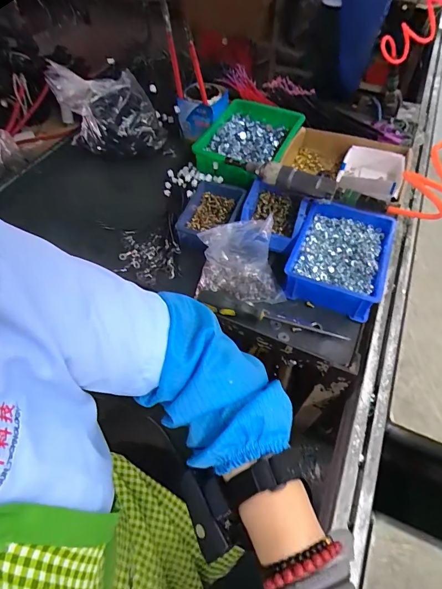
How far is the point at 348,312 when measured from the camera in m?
0.557

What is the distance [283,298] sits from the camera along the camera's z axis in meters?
0.581

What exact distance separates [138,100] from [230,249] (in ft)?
1.263

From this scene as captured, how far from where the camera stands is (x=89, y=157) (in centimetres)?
79.3

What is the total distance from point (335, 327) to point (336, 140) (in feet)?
1.580

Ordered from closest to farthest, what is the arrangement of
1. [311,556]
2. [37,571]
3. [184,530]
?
[37,571], [311,556], [184,530]

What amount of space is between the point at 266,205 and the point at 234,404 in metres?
0.478

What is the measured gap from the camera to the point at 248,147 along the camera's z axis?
81.3cm

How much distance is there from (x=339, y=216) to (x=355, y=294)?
6.98 inches

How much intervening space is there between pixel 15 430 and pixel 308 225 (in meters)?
0.532

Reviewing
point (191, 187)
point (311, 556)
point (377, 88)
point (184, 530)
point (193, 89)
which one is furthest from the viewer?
point (377, 88)

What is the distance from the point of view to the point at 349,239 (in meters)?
0.617

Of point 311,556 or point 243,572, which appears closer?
point 311,556

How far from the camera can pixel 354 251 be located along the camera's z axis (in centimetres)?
60.3

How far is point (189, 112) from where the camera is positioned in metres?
0.785

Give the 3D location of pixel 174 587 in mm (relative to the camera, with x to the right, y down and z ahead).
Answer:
(-66, 419, 499)

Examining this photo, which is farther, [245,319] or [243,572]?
[243,572]

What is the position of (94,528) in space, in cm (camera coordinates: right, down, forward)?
(-9.6, 17.7, 26.4)

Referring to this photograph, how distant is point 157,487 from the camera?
526mm

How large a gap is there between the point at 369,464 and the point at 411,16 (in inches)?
77.54

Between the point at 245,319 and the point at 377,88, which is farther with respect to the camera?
the point at 377,88

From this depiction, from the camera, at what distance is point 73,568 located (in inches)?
9.79

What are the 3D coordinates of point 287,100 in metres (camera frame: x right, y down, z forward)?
(0.179, -0.526, 0.946)
